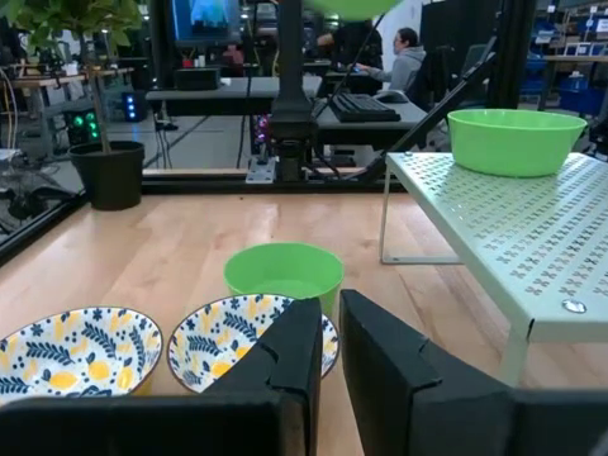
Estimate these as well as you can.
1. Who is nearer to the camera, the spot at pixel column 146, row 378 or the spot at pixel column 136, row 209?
the spot at pixel column 146, row 378
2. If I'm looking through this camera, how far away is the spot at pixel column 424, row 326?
0.405 m
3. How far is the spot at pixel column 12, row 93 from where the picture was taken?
3.369 m
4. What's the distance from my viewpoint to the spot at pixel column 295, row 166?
0.762 m
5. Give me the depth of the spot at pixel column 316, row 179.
0.815 m
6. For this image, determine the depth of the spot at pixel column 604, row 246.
0.262 m
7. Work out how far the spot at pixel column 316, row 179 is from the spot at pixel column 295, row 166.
0.068 m
